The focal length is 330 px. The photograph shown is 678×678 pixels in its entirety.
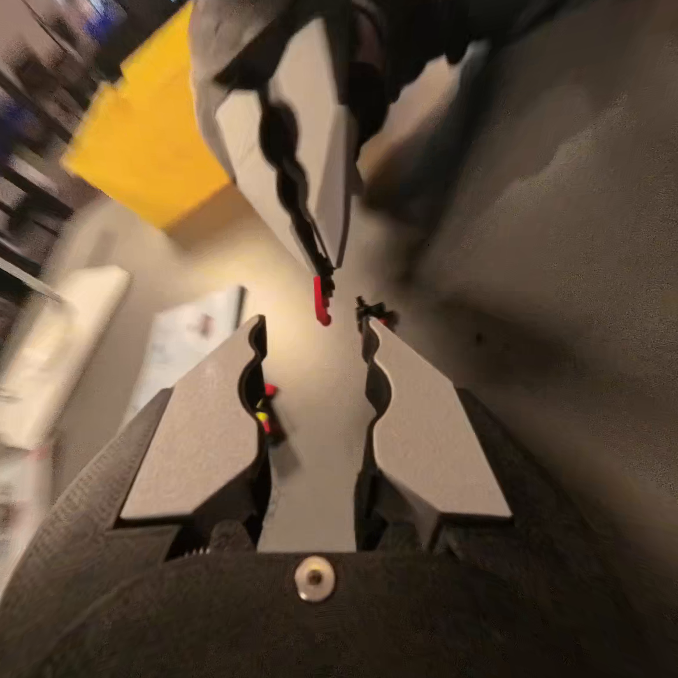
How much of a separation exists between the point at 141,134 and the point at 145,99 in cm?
3.2

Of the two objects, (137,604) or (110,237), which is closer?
(137,604)

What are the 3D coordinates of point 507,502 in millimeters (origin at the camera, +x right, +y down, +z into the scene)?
(33, 32, 66)

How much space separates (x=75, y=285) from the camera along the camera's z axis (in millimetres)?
451

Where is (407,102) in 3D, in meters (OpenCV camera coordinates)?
(0.055, -0.193, 0.285)

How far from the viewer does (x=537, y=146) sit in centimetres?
20.4

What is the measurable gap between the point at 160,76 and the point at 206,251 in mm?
291

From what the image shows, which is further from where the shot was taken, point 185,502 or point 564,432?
point 564,432

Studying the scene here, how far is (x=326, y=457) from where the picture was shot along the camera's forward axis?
170mm

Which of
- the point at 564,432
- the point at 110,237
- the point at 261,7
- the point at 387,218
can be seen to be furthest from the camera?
the point at 110,237

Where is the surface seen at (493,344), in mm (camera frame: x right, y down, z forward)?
(71, 3, 159)

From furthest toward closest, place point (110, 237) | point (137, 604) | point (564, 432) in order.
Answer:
1. point (110, 237)
2. point (564, 432)
3. point (137, 604)

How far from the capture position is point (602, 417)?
0.421 feet

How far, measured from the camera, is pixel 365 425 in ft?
0.552

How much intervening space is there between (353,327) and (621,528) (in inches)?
5.54

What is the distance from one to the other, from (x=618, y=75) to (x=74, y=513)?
0.309m

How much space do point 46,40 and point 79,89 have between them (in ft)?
5.227

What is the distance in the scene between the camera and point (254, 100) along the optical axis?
0.160 meters

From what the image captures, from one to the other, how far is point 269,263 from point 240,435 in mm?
214

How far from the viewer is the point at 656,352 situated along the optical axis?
0.430 ft

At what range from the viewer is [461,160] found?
0.743 ft

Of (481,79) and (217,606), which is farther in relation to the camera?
(481,79)

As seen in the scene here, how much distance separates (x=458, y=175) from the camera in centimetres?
22.1
